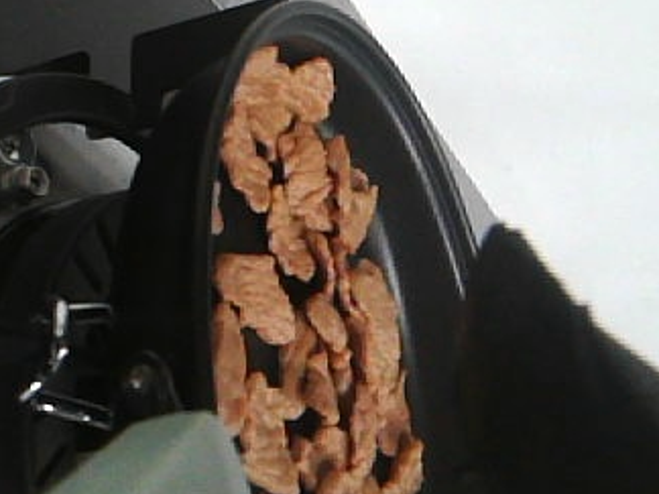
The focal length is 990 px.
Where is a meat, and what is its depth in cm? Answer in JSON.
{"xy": [245, 277], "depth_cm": 20.9}
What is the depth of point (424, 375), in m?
0.283
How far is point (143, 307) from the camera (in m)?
0.169
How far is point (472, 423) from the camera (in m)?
0.109
